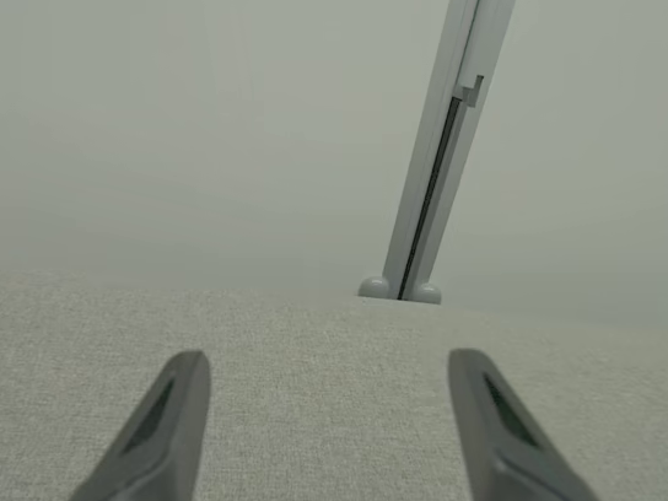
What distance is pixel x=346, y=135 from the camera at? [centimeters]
Depth: 71.2 centimeters.
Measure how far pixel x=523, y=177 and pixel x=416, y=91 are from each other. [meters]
I'd say 0.174 meters.
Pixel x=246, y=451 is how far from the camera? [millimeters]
The camera is 256 millimeters from pixel x=246, y=451.
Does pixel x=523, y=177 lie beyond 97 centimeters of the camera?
No.
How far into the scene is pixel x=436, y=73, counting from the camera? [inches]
Pixel x=436, y=73 sits about 27.4 inches away.
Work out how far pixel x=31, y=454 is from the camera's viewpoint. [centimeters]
I'd estimate 23.7 centimeters.
